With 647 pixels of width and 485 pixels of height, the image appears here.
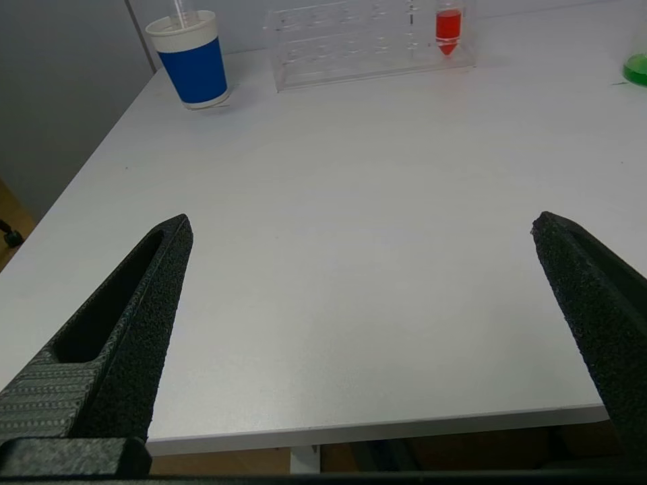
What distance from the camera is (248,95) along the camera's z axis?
0.545m

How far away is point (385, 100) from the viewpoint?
476 mm

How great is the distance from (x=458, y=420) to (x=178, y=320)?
179mm

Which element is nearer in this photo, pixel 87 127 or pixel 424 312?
pixel 424 312

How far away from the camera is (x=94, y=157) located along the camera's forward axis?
0.481 meters

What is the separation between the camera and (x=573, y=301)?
101 mm

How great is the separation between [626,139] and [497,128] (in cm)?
10.4

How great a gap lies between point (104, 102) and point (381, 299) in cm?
75.8

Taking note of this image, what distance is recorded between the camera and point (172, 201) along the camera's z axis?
1.282ft

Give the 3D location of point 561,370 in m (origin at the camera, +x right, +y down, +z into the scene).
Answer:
(0.122, 0.066, 0.219)

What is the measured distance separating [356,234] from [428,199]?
0.216 feet

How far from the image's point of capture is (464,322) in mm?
249

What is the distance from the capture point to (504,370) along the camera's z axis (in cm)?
22.4

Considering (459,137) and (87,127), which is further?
(87,127)

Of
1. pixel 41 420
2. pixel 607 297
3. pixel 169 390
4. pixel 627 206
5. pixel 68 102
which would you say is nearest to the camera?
pixel 41 420

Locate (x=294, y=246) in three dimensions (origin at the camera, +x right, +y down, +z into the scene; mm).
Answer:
(-21, 3, 321)

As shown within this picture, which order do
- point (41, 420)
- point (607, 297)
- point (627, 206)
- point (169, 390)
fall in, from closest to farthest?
1. point (41, 420)
2. point (607, 297)
3. point (169, 390)
4. point (627, 206)

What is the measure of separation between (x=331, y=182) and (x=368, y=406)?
20.3cm

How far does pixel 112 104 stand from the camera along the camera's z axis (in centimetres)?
81.2

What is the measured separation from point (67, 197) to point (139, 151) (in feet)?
0.293

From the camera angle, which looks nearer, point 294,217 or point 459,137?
point 294,217

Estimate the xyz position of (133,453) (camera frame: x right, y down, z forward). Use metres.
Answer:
(-0.028, 0.031, 0.064)

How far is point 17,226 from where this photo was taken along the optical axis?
1.955m
